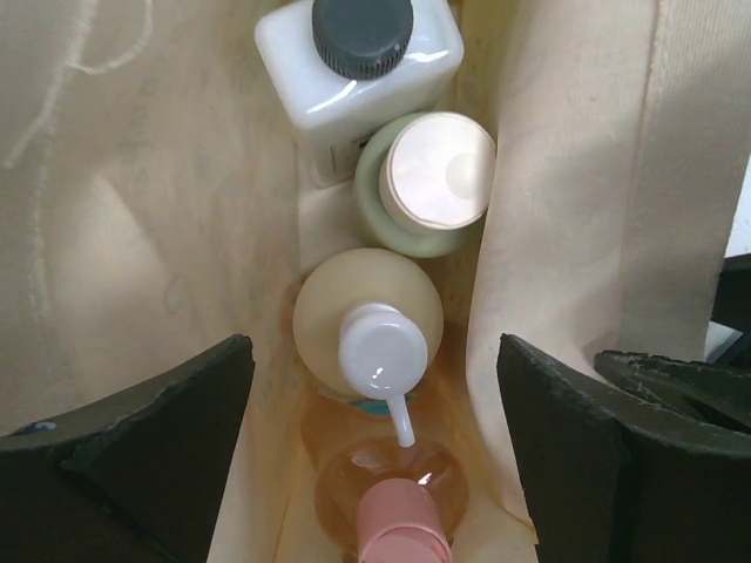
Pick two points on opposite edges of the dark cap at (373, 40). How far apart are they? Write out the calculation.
Actual size ≈ 3.3 cm
Edges: (313, 40), (408, 40)
Size in pixels = 408 − 313 = 95 px
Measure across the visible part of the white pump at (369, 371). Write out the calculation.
Actual size ≈ 2.7 cm
Edges: (340, 367), (419, 379)
Size in pixels = √((419 − 340)² + (379 − 367)²) = 80 px
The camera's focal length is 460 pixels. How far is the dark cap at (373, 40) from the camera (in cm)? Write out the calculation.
Distance from the camera = focal length × actual size ÷ size in pixels = 460 × 3.3 ÷ 95 = 16.0 cm
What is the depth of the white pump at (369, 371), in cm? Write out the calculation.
Distance from the camera = focal length × actual size ÷ size in pixels = 460 × 2.7 ÷ 80 = 15.5 cm
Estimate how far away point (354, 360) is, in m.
0.153
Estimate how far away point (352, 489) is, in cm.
17.9
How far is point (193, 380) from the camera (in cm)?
10.3
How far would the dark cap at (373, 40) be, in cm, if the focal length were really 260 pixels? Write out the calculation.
Distance from the camera = focal length × actual size ÷ size in pixels = 260 × 3.3 ÷ 95 = 9.0 cm
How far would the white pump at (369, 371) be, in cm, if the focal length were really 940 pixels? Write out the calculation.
Distance from the camera = focal length × actual size ÷ size in pixels = 940 × 2.7 ÷ 80 = 31.7 cm
